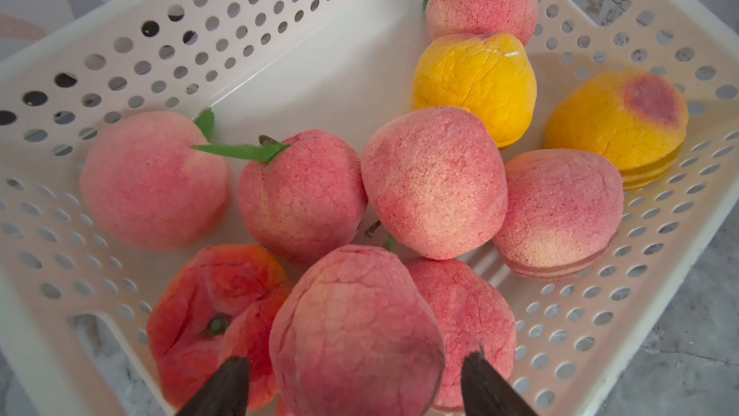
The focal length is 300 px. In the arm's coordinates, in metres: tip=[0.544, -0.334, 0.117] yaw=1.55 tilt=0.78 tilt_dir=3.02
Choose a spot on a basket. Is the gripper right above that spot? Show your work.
Basket: pixel (46, 253)
Going straight down, the gripper lands at: (356, 370)
Offset right in the image ≈ -0.141 m
Offset up in the image ≈ 0.040 m
Image right, in the arm's axes = (cos(yaw), sin(yaw)) = (cos(1.55), sin(1.55)) = (0.021, 1.000)
Image up, in the arm's axes = (-sin(yaw), cos(yaw)) = (-1.000, 0.021)
Move = offset right × image right + offset up × image up = -0.141 × (0.021, 1.000) + 0.040 × (-1.000, 0.021) = (-0.043, -0.140) m
New position = tip + move = (0.544, -0.334) + (-0.043, -0.140) = (0.501, -0.474) m
Length of the move = √((-0.043)² + (-0.140)²) = 0.146 m
Lined up (within 0.02 m)? 0.146 ≥ 0.02, so no
